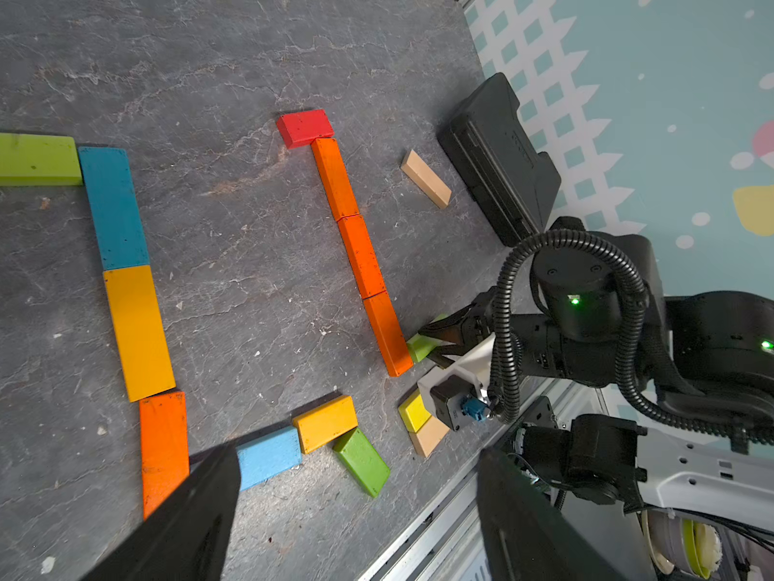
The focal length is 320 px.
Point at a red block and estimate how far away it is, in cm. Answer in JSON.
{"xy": [305, 126], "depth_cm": 36.1}
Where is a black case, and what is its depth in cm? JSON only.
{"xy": [511, 176], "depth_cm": 51.1}
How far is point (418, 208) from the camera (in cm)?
46.3
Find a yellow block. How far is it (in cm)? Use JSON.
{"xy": [130, 287], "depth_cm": 23.9}
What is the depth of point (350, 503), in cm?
31.5
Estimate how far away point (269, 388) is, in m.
0.295
